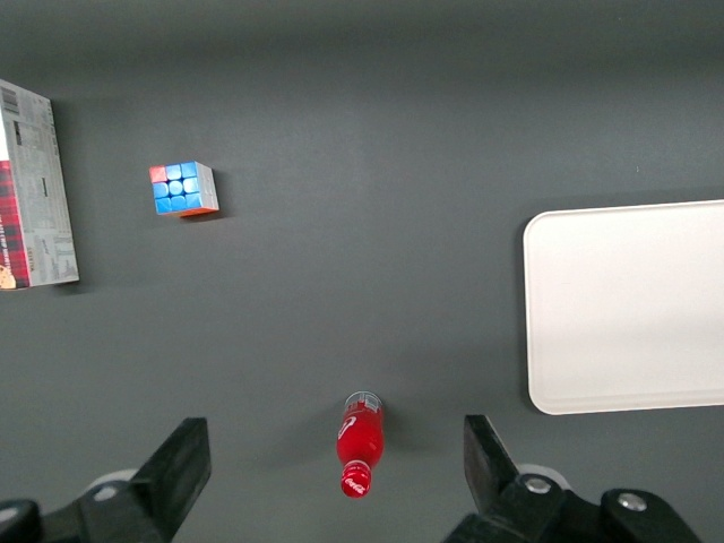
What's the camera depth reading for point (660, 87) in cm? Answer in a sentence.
It's about 54.7 centimeters away.

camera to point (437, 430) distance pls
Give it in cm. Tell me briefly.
About 59.1 centimeters.

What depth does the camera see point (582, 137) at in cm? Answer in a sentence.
It's roughly 55.4 centimeters from the lens.

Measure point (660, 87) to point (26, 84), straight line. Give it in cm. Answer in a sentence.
I get 80.6 centimeters.

